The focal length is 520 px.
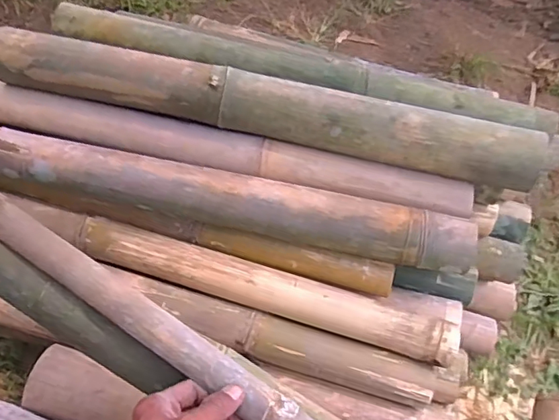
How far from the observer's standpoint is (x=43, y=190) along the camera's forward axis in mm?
674

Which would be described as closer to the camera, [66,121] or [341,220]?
[341,220]

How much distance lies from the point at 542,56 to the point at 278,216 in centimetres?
110.9

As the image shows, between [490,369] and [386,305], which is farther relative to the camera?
[490,369]

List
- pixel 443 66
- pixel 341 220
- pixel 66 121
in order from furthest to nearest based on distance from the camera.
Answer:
1. pixel 443 66
2. pixel 66 121
3. pixel 341 220

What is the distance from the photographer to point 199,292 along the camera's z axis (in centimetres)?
63.1

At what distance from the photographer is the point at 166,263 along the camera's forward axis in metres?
0.635

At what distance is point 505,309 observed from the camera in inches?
32.32

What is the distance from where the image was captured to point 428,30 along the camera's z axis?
4.337ft

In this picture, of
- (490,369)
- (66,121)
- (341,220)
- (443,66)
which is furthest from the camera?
(443,66)

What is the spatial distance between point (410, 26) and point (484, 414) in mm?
941

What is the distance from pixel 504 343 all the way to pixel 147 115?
25.25 inches

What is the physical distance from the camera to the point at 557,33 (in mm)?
1468

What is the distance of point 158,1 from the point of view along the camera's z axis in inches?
49.72

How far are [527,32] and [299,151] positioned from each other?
1.116 meters

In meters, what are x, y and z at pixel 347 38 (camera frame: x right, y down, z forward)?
(0.164, -0.413, 1.258)

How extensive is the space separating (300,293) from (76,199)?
32.7 cm

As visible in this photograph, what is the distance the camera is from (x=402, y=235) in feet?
1.961

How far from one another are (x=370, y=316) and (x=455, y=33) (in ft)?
3.185

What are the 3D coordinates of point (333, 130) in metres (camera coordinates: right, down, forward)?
(0.064, -0.094, 0.618)

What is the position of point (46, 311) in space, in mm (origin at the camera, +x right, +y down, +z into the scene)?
(-220, 96, 482)

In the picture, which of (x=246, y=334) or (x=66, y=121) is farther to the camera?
(x=66, y=121)

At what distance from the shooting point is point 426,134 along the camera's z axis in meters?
0.602
